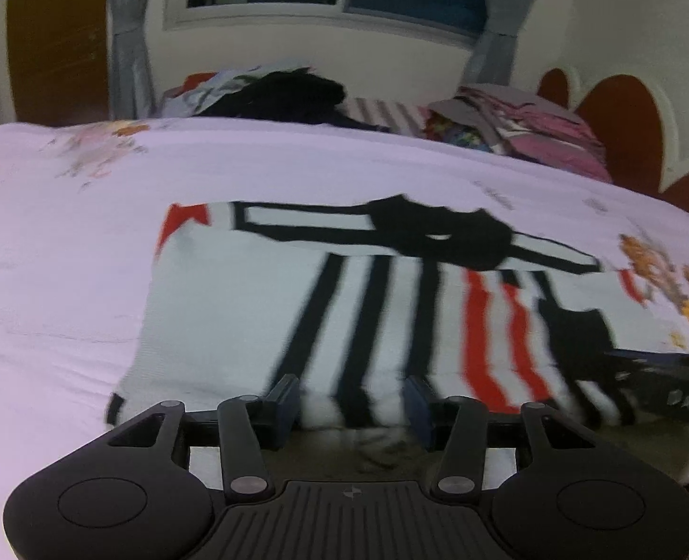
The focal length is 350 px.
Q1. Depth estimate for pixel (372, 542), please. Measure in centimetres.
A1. 4.4

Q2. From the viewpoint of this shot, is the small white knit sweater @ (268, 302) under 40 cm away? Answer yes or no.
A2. Yes

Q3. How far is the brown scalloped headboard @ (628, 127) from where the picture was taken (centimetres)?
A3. 95.3

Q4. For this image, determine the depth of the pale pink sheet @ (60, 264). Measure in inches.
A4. 9.1

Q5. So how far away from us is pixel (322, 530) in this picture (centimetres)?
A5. 4.7

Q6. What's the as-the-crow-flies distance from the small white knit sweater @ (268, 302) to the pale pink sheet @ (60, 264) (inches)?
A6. 7.8

